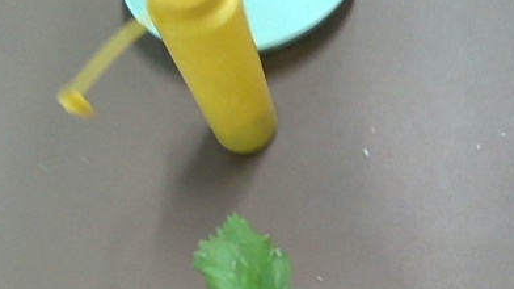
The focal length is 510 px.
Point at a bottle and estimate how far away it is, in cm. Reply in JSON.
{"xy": [196, 4], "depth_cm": 22.9}
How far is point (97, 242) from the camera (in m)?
0.357
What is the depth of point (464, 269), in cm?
32.5
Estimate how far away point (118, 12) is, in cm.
42.1
